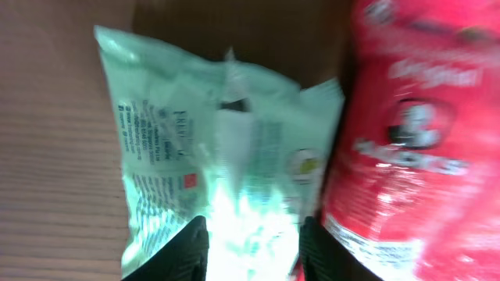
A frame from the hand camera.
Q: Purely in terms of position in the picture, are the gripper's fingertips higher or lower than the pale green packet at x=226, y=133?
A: Lower
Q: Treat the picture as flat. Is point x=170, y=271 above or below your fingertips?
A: Below
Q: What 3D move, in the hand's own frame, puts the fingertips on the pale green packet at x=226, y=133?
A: 0.8 centimeters left, 3.5 centimeters up, 1.0 centimeters forward
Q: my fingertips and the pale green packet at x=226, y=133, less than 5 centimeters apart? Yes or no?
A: Yes
